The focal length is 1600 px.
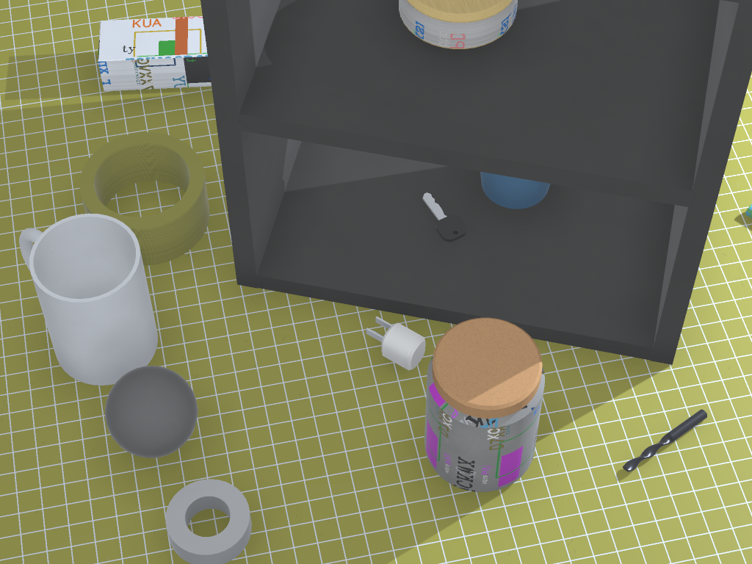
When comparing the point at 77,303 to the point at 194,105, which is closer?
the point at 77,303

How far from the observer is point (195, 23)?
4.525ft

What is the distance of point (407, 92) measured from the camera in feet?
3.630

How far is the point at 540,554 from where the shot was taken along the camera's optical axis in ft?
3.699

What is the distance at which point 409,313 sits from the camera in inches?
48.97

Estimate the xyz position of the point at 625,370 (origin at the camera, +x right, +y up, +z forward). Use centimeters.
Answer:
(19.0, -6.7, 121.6)

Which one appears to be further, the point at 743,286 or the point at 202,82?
the point at 202,82

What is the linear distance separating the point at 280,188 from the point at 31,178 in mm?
216

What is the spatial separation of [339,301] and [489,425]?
0.221 m

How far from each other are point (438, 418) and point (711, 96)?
0.928 feet

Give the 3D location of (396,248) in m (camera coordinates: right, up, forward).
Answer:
(0.016, 0.026, 1.264)

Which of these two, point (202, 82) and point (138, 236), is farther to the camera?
point (202, 82)

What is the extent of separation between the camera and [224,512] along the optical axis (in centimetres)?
114.7

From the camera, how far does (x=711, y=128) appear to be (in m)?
1.002

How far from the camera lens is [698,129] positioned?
1.086 m

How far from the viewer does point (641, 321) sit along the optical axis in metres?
1.222

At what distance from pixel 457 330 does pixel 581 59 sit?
21.2cm

